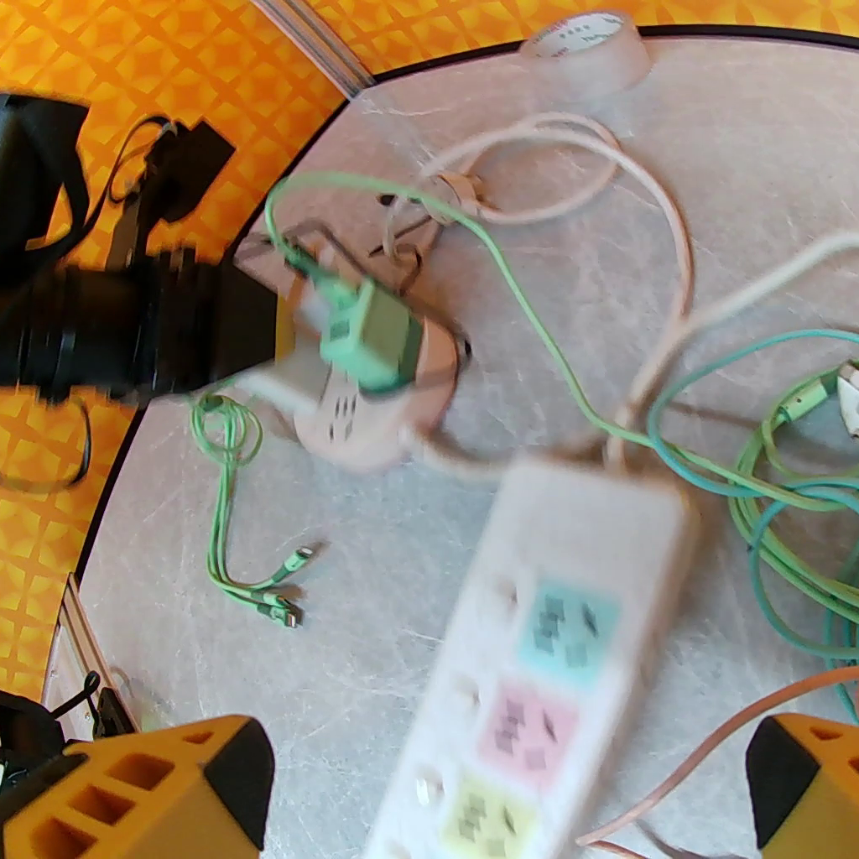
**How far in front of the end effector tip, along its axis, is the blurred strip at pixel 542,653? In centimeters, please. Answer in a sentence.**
Moving straight along its axis, the tool tip reaches the level of the blurred strip at pixel 542,653 after 8.4 cm.

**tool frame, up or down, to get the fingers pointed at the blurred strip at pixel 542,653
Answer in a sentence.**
In the tool frame, pointing straight at the blurred strip at pixel 542,653 requires the gripper to move down.

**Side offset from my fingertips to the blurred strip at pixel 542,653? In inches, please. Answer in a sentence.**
Compared with the fingertips, the blurred strip at pixel 542,653 sits off to the side by 0.6 in right.

